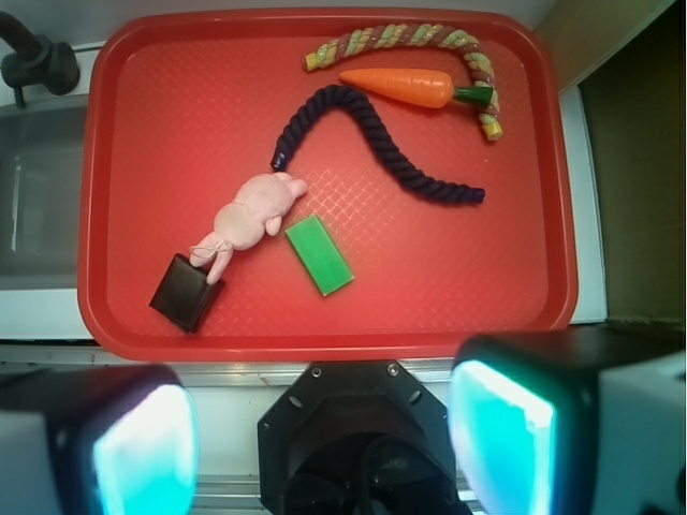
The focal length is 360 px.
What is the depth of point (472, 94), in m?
0.277
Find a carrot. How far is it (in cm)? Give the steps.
Pixel: (427, 88)
Edges: (339, 77), (490, 96)
Apparent size = √((490 - 339)² + (96 - 77)²) = 152 px
Physical size ≈ 12.4 cm
Depth = focal length × physical size / apparent size = 360 × 12.4 / 152 = 29.4 cm
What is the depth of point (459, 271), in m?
0.290
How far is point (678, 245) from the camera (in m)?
0.228
